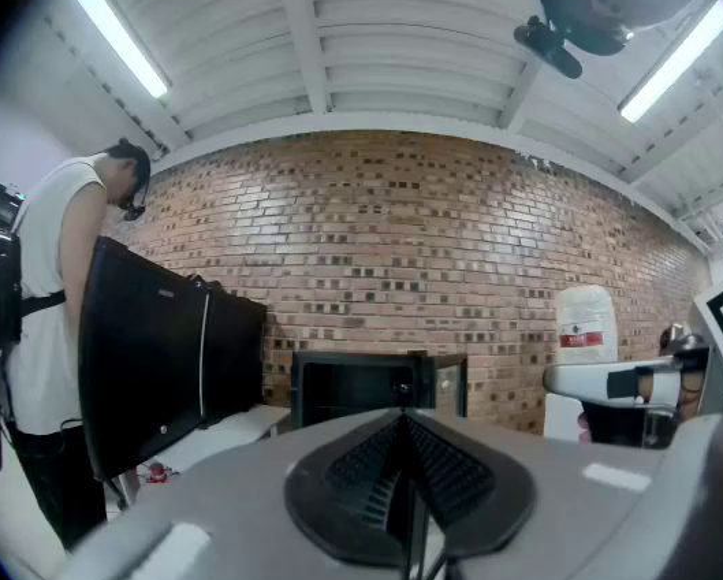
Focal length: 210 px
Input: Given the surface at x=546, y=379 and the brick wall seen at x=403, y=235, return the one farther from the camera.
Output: brick wall seen at x=403, y=235
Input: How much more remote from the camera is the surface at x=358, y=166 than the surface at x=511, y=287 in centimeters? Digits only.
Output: 26.2
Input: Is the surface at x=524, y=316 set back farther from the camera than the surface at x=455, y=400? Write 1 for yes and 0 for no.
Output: 1
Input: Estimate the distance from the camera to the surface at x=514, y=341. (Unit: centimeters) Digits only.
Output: 83.5
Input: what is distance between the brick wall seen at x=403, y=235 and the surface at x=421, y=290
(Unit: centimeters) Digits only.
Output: 29.8
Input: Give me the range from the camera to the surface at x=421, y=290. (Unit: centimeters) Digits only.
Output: 94.8
